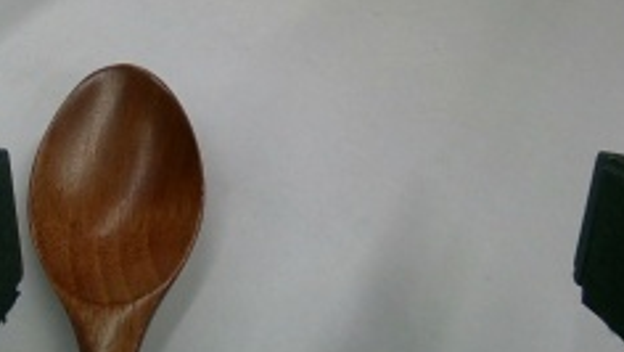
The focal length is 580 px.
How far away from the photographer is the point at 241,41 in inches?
7.67

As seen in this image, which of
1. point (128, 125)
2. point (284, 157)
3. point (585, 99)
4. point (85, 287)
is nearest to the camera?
point (85, 287)

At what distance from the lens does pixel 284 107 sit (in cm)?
18.0

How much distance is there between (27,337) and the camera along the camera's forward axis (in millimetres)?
124

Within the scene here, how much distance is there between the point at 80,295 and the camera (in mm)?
122

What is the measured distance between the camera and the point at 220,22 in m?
0.198

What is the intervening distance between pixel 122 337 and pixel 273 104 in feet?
0.286

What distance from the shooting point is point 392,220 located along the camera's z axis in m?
0.164

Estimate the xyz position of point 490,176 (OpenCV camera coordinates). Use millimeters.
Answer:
(53, 0, 181)

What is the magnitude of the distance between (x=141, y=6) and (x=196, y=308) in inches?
4.47

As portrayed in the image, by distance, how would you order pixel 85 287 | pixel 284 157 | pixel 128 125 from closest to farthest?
pixel 85 287
pixel 128 125
pixel 284 157

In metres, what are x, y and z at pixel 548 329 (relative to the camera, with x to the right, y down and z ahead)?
(0.059, 0.038, 0.154)

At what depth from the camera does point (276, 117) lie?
17.7 centimetres

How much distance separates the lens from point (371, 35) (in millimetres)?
211

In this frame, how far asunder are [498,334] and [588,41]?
139mm

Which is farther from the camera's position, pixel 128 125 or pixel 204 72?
pixel 204 72

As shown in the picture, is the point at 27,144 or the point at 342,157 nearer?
the point at 27,144

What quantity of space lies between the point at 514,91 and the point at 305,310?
11.5 cm

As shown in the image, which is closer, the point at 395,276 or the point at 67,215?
the point at 67,215

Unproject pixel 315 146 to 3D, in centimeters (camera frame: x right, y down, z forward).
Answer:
(0.1, -0.9, 17.4)

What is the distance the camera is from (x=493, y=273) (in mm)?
161

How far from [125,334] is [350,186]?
0.248 feet

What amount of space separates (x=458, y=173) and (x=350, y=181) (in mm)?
35
